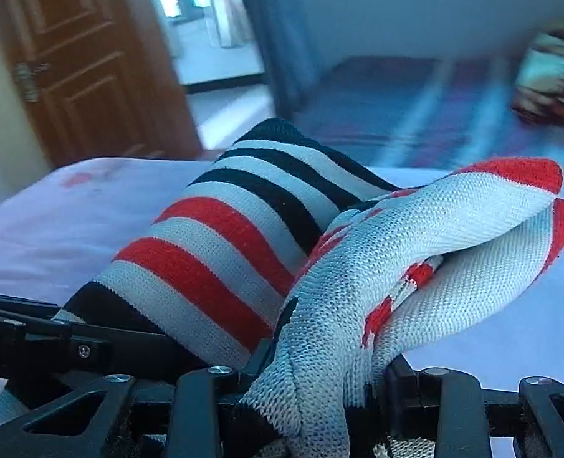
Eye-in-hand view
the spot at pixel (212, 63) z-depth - 3.7 m
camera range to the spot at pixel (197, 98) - 3.7 m
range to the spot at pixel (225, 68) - 3.6 m
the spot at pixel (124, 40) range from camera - 2.3 m
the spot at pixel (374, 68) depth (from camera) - 1.7 m
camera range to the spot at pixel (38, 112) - 2.0 m
